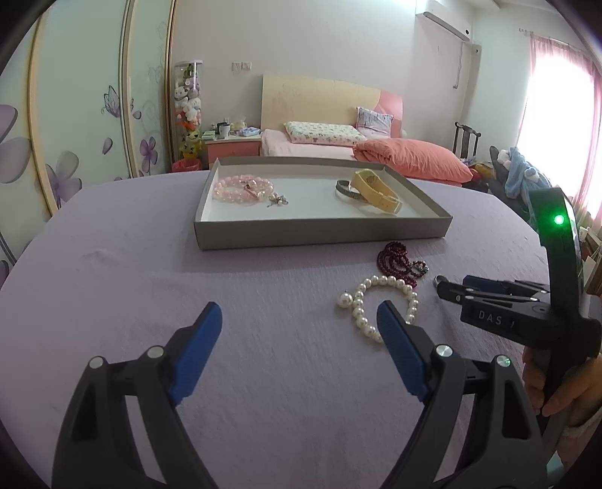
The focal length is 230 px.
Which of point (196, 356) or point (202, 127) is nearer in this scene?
point (196, 356)

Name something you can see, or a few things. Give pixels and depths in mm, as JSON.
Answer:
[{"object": "purple counter", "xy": [151, 271], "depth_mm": 191}]

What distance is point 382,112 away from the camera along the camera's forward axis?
1996mm

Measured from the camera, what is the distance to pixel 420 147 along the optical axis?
1.19 m

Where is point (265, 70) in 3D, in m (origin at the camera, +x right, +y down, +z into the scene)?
(-0.310, -1.582, 1.631)

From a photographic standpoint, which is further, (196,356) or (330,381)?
(330,381)

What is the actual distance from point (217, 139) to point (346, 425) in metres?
1.97

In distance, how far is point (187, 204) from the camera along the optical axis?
292mm

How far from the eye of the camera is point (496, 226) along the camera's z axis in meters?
0.36

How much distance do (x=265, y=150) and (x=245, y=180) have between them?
55.98 inches

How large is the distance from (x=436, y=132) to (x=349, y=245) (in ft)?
10.02

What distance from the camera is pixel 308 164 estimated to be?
0.40 meters

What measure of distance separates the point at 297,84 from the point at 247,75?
0.47 metres

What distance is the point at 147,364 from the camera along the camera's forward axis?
6.0 cm

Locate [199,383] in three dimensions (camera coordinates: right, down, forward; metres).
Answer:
(-0.066, 0.090, 0.121)

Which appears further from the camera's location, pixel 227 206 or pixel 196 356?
pixel 227 206

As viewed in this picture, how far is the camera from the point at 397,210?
1.034 feet

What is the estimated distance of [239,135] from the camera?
5.703 ft
